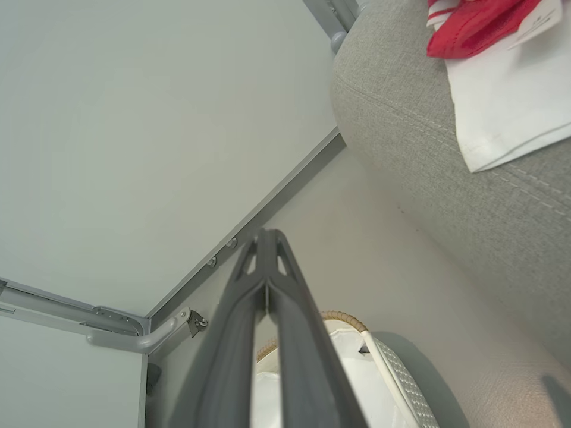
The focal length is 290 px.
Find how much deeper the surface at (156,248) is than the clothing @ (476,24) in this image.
I'd say 0.582 meters.
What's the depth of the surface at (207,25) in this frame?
The surface at (207,25) sits about 0.506 meters away.
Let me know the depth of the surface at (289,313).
The depth is 0.071 meters.
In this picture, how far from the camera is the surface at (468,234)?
About 0.220 meters.
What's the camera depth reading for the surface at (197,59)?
About 0.532 meters from the camera.
